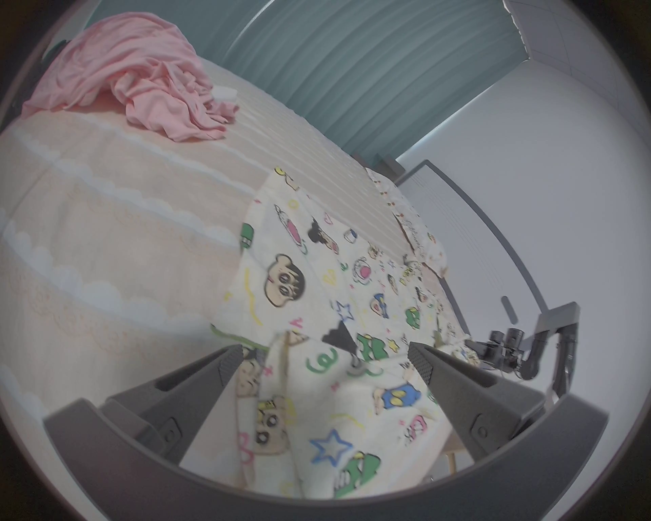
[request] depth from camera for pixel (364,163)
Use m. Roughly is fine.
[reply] 1.43
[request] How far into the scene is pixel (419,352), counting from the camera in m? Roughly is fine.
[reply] 0.08
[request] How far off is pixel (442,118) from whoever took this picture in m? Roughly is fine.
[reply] 1.15
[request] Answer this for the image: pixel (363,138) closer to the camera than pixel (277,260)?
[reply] No
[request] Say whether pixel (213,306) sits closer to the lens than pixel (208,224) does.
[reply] Yes
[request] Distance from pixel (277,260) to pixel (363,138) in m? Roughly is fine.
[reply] 1.68
